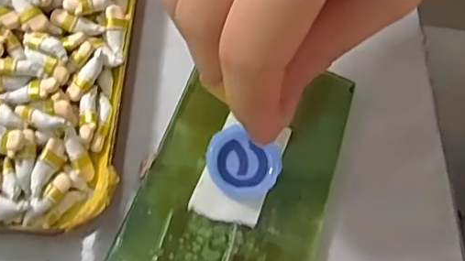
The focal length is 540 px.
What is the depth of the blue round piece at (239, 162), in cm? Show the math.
Edges: (208, 144), (276, 182)
Real size ≈ 2.9 cm
Apparent size = √((276 − 208)² + (182 − 144)²) = 78 px
Distance from the camera = focal length × real size / apparent size = 540 × 2.9 / 78 = 20.1 cm
